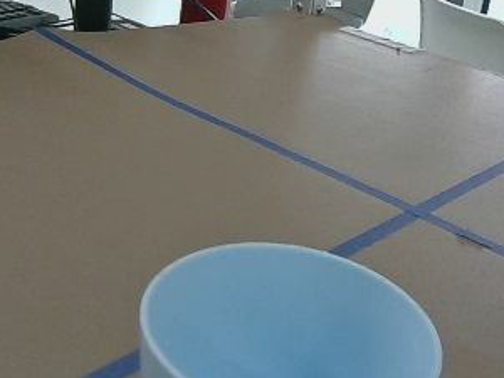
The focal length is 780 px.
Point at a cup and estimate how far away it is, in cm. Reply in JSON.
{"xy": [315, 360], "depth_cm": 25.2}
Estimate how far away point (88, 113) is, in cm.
54.6
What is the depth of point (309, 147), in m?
0.551
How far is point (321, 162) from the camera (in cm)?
52.8
